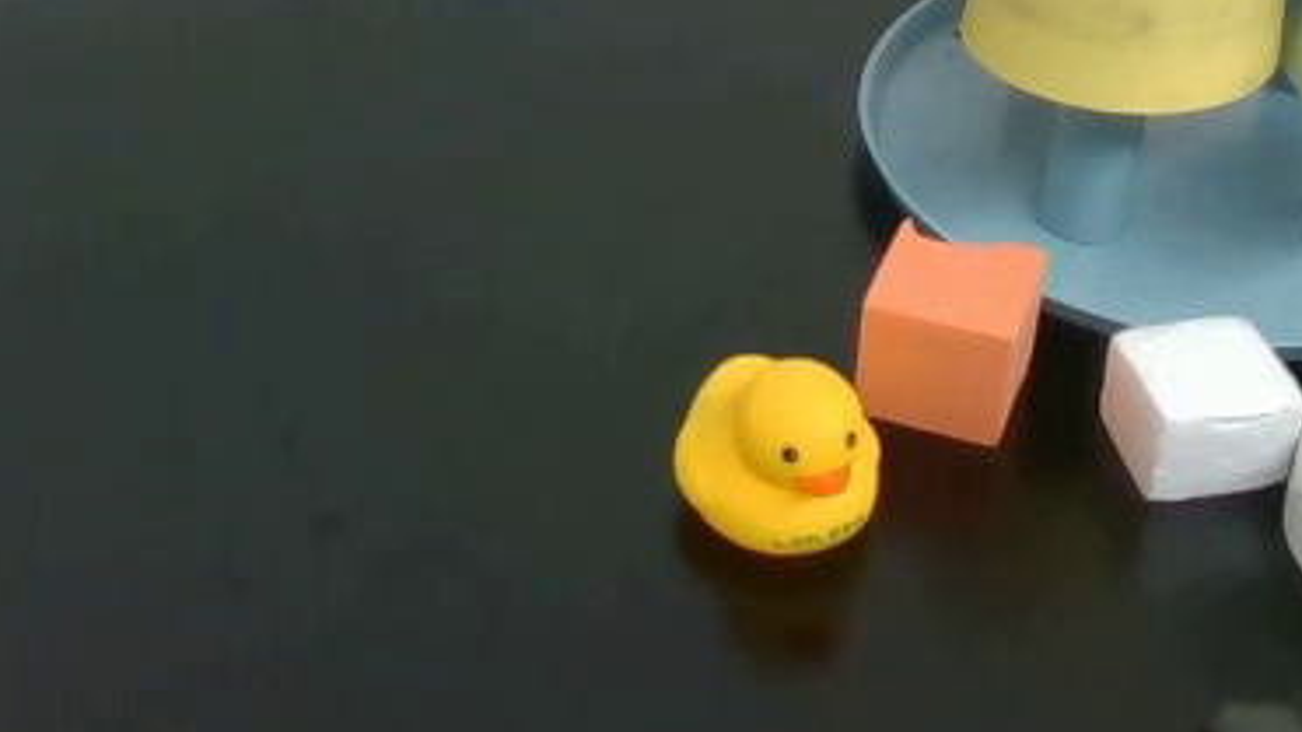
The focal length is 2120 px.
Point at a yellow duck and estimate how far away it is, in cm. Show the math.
Pixel: (778, 457)
Edge pixels: (677, 455), (876, 455)
Apparent size = 876 - 677 = 199 px
Actual size ≈ 4.6 cm
Depth = focal length * actual size / apparent size = 2120 * 4.6 / 199 = 49.0 cm
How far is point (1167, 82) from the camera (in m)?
0.51
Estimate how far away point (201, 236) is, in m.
0.59
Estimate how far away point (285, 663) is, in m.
0.46
